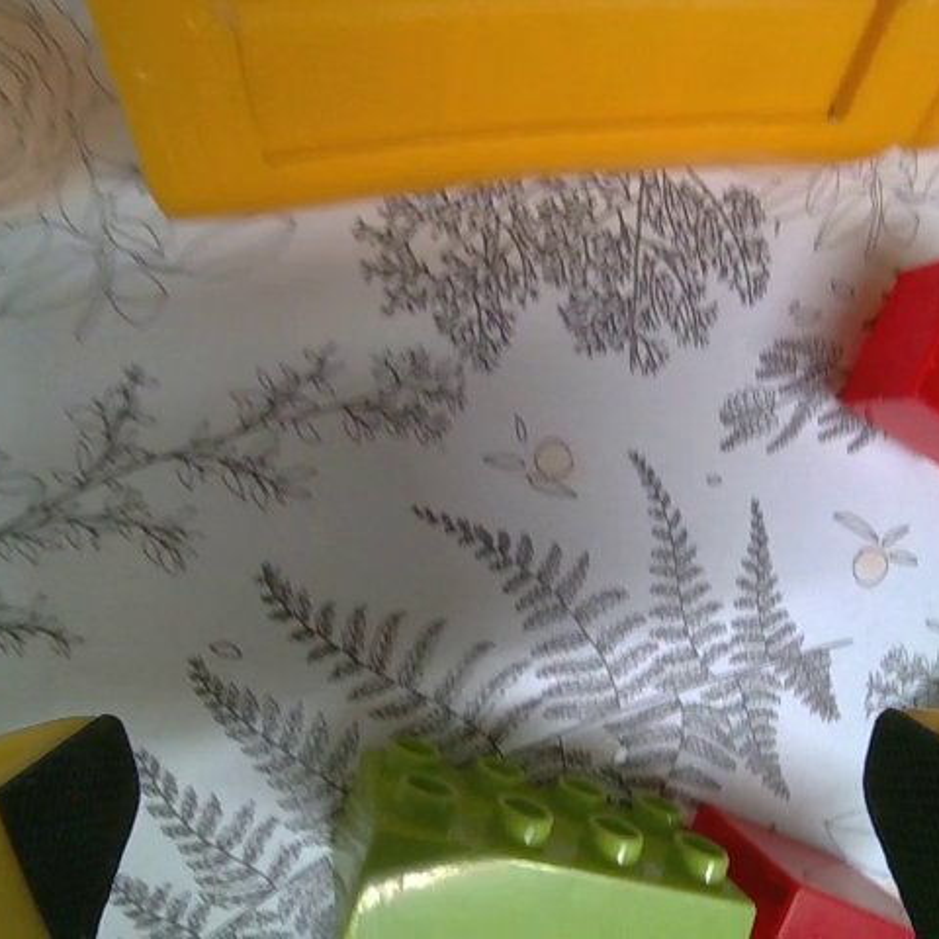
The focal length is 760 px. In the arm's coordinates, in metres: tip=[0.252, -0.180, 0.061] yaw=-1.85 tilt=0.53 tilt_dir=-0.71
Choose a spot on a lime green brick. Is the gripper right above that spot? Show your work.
Lime green brick: at (452, 851)
Where the gripper would land: (435, 664)
Error right in the picture ≈ -0.004 m
Error up in the picture ≈ -0.020 m
Picture right, in the arm's axes = (cos(yaw), sin(yaw)) = (cos(-1.85), sin(-1.85)) = (-0.276, -0.961)
Picture up, in the arm's axes = (-sin(yaw), cos(yaw)) = (0.961, -0.276)
Move = error right · picture right + error up · picture up = -0.004 · (-0.276, -0.961) + (-0.020) · (0.961, -0.276) = (-0.018, 0.009) m
Goal = tip + move = (0.252, -0.180) + (-0.018, 0.009) = (0.234, -0.171) m
Length of the move = √((-0.018)² + 0.009²) = 0.02012 m
Lined up (within 0.02 m)? 0.02012 ≥ 0.02, so no
